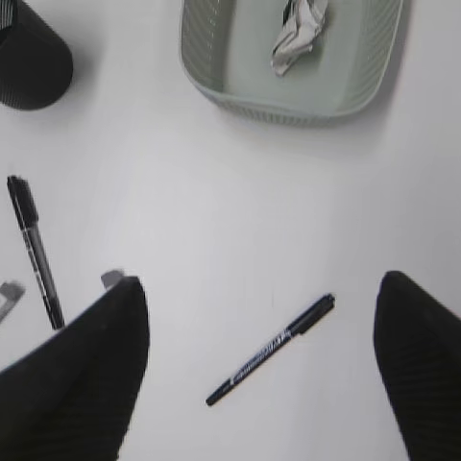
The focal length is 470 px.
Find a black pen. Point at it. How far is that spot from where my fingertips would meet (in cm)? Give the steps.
Where the fingertips would meet: pixel (265, 311), depth ≈ 12.1 cm
Black pen: pixel (299, 327), depth ≈ 39.9 cm
Forward = object depth − fingertip depth = 39.9 − 12.1 = 27.8 cm
Right of the fingertips ≈ 2.6 cm
Down from the fingertips ≈ 7.1 cm
Straight-line distance = √(forward² + right² + down²) = √(27.8² + 2.6² + 7.1²) = 28.8 cm
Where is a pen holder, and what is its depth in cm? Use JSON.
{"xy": [14, 60], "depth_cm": 34.1}
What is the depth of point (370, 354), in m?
0.407
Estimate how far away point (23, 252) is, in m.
0.407
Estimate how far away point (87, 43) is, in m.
0.416
